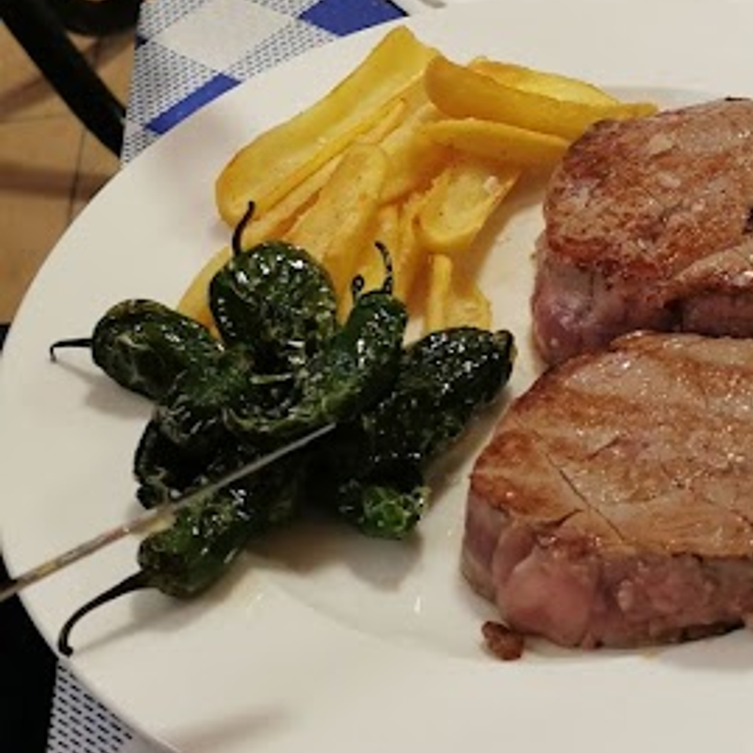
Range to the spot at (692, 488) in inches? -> 20.4
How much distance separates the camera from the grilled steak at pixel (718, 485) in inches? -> 20.4
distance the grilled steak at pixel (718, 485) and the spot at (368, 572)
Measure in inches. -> 3.6
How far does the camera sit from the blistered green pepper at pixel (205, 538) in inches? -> 20.5
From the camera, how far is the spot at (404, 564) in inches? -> 21.5
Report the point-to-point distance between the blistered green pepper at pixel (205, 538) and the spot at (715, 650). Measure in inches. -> 4.8
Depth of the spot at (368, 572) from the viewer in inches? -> 21.5
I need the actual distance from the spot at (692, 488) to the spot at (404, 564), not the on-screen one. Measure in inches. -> 3.1
